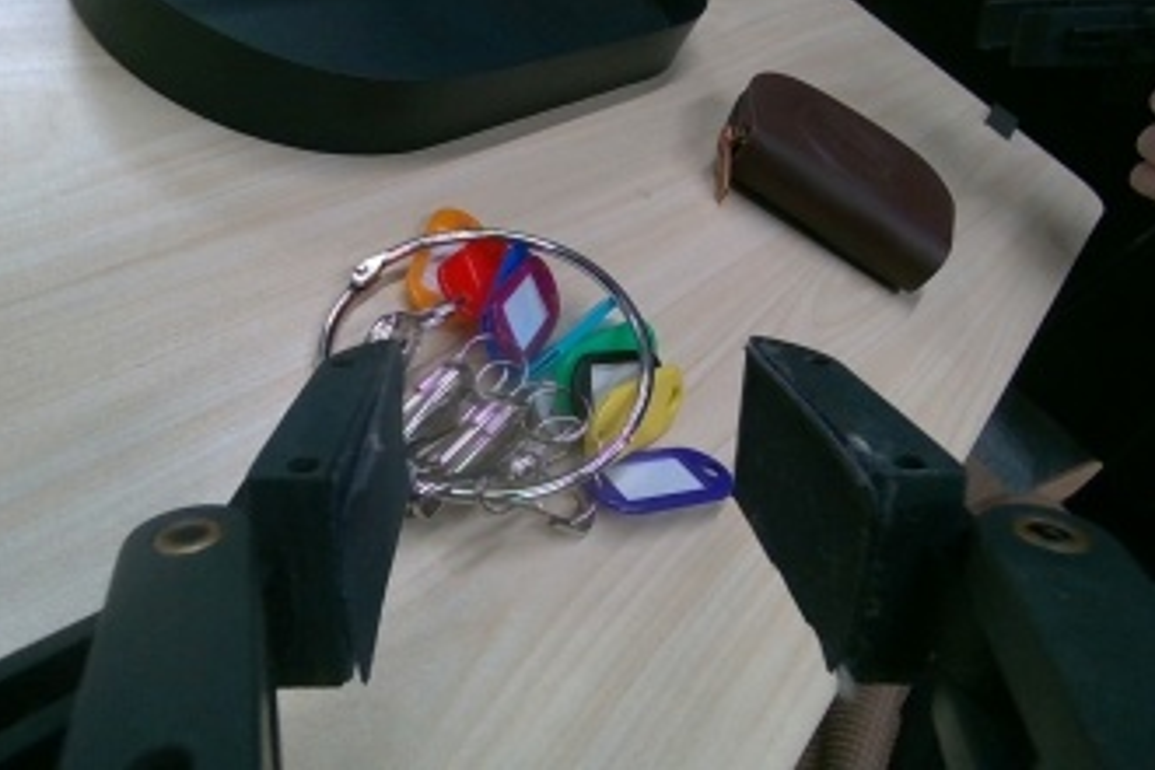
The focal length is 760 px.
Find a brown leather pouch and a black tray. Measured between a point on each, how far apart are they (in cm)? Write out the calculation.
Brown leather pouch: at (813, 159), depth ≈ 30.5 cm
Black tray: at (337, 40), depth ≈ 27.6 cm
Difference across the image ≈ 18.9 cm
Depth difference = 30.5 - 27.6 = 2.9 cm
Total distance = √(difference across the image² + depth difference²) = √(18.9² + 2.9²) = 19.1 cm
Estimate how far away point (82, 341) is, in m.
0.17
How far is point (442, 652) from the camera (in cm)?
16.0
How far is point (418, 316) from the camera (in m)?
0.21
